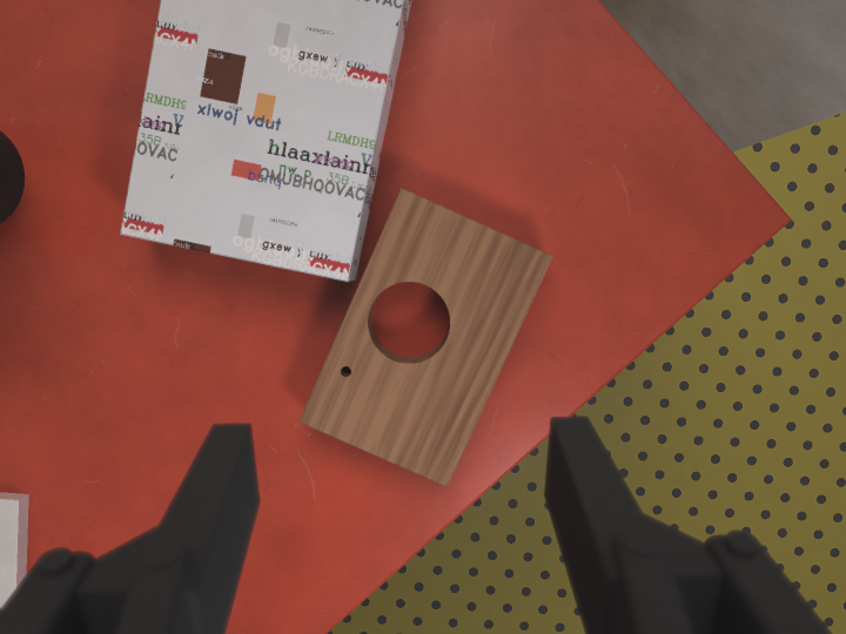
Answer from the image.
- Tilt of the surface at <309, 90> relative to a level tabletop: 0 deg
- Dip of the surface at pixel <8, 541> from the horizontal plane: 0 deg
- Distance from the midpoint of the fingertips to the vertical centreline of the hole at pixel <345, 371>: 44 millimeters
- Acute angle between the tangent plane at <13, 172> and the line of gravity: 7 deg
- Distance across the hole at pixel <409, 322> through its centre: 45 millimeters
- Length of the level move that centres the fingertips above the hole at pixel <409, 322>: 8 millimeters
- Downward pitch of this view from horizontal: 86 deg
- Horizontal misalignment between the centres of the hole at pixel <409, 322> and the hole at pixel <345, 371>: 43 millimeters
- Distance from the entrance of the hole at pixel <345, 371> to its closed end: 11 millimeters
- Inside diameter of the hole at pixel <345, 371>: 6 millimeters
